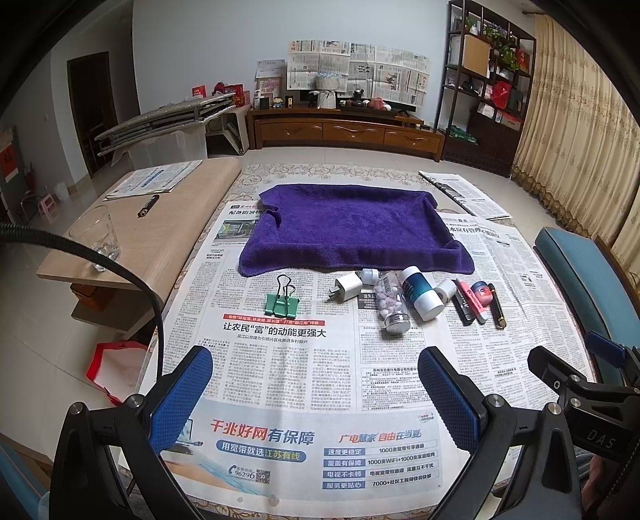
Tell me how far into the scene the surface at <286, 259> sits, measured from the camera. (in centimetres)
36.5 cm or so.
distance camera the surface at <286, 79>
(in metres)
That's 1.689 m.
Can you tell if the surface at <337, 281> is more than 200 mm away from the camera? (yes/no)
yes
